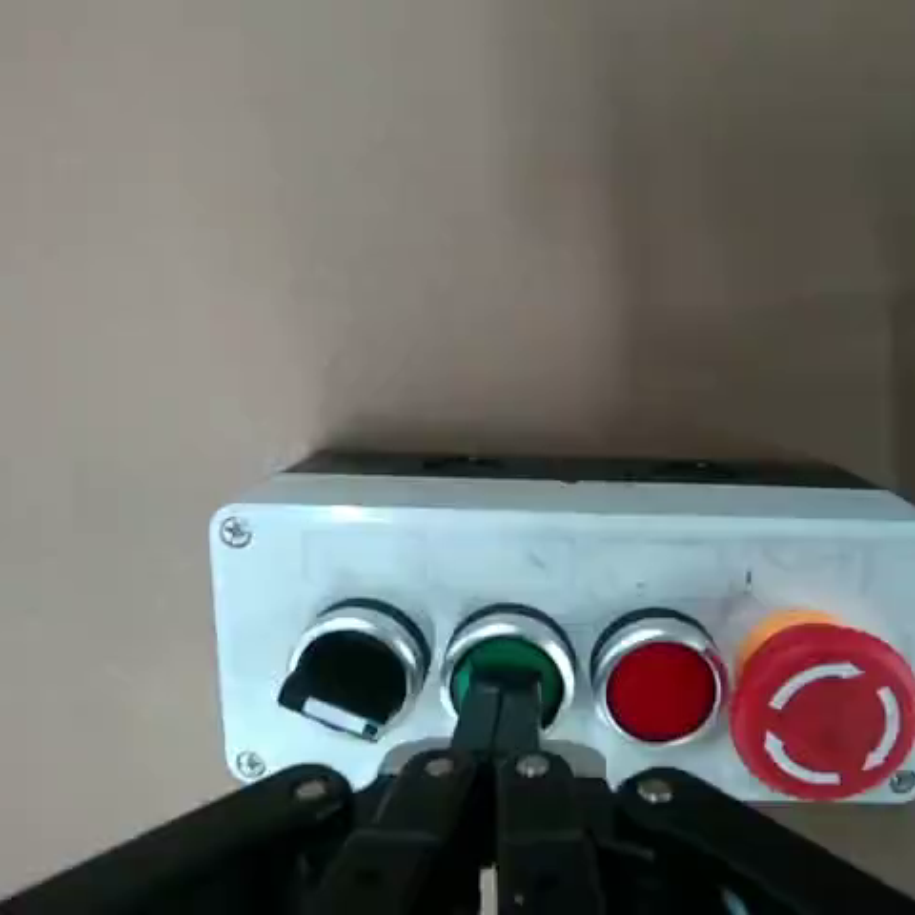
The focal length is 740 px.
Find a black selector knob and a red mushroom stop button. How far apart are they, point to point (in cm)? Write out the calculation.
Black selector knob: at (361, 658), depth ≈ 15.7 cm
Red mushroom stop button: at (826, 704), depth ≈ 14.9 cm
Gap in the image plane ≈ 9.6 cm
Depth gap = 15.7 - 14.9 = 0.8 cm
Straight-line distance = sqrt(gap in the image plane^2 + depth gap^2) = sqrt(9.6^2 + 0.8^2) = 9.6 cm
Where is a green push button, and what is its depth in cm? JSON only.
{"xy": [500, 652], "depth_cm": 15.9}
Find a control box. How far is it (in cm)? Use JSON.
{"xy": [738, 624], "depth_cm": 16.6}
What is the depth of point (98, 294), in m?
0.217
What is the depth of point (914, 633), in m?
0.167
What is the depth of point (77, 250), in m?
0.214
